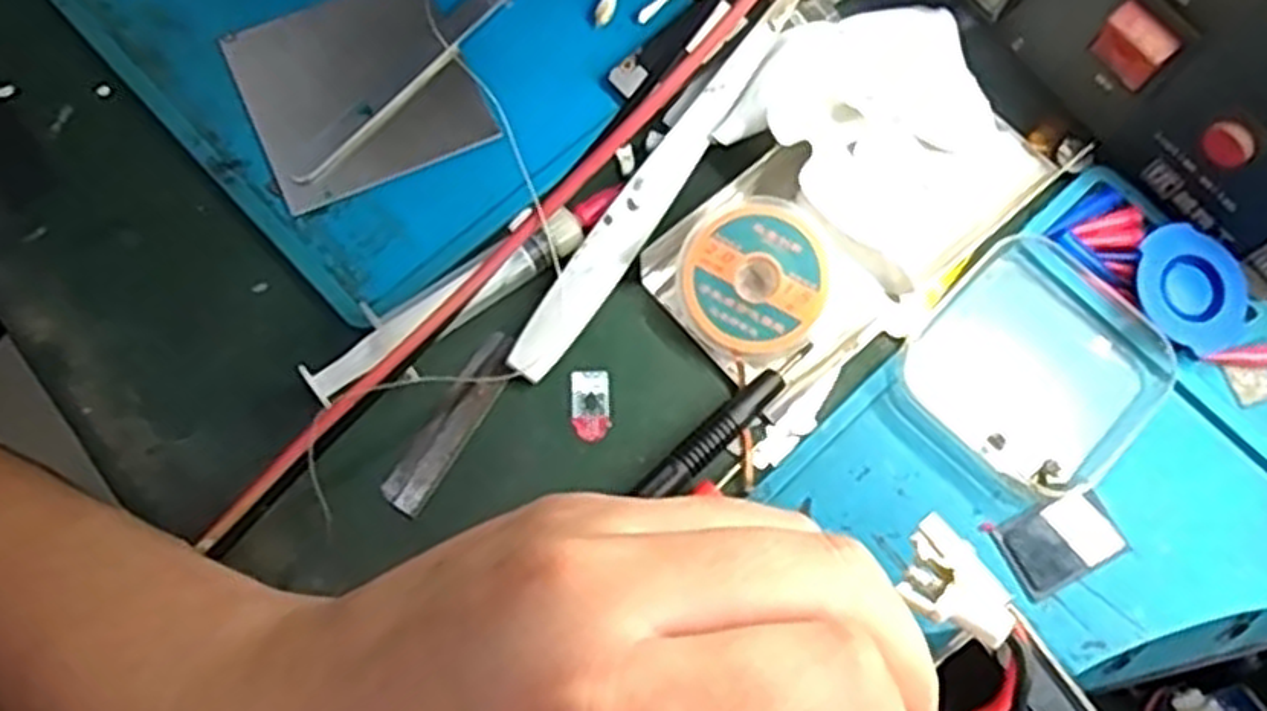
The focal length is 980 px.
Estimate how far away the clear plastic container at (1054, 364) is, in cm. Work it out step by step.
Endpoints: (950, 292), (1129, 444)
Physical size: about 6.7 cm
Size in the image = sqrt((1129 - 950)^2 + (444 - 292)^2) = 235 px
Distance from the camera = focal length * physical size / size in the image = 980 * 6.7 / 235 = 27.9 cm
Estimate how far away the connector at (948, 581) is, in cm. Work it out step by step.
Endpoints: (909, 537), (1010, 632)
Physical size: about 2.8 cm
Size in the image = sqrt((1010 - 909)^2 + (632 - 537)^2) = 139 px
Distance from the camera = focal length * physical size / size in the image = 980 * 2.8 / 139 = 19.7 cm
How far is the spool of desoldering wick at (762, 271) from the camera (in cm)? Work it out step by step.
Endpoints: (752, 199), (752, 363)
Physical size: about 4.7 cm
Size in the image = 363 - 199 = 164 px
Distance from the camera = focal length * physical size / size in the image = 980 * 4.7 / 164 = 28.1 cm
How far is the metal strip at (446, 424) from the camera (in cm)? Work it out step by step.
Endpoints: (512, 337), (394, 507)
Physical size: about 5.8 cm
Size in the image = sqrt((512 - 394)^2 + (507 - 337)^2) = 207 px
Distance from the camera = focal length * physical size / size in the image = 980 * 5.8 / 207 = 27.5 cm
